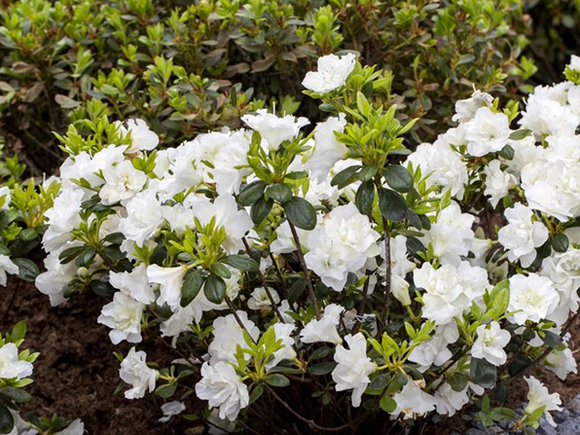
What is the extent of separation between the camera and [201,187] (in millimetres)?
2311

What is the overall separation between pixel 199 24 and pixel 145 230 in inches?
43.1

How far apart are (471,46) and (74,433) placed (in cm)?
156

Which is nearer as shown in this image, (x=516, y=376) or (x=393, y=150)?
(x=393, y=150)

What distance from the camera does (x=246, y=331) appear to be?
226 centimetres

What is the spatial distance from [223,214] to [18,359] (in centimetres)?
58

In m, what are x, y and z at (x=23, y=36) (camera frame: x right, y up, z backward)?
(-0.79, 0.54, -3.26)

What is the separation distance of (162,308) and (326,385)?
42 cm

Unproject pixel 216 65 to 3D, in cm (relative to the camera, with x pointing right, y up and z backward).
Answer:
(-21, 44, -315)

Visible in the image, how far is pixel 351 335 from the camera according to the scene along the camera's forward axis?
2.38 meters

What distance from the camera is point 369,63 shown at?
324cm

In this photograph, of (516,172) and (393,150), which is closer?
(393,150)

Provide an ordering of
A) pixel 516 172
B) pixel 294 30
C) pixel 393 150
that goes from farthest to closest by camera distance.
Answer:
pixel 294 30 > pixel 516 172 > pixel 393 150

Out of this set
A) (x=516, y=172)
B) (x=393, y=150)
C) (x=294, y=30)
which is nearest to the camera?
(x=393, y=150)

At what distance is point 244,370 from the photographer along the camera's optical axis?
2.21 metres

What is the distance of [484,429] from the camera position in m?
2.69

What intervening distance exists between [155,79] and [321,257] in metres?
1.03

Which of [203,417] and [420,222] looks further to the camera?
[203,417]

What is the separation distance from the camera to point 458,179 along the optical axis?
2.43 meters

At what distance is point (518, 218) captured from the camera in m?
2.33

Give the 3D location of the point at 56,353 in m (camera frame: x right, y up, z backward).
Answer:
(-0.67, -0.39, -3.15)

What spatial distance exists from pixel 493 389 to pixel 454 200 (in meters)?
0.46

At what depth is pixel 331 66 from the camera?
2241 millimetres
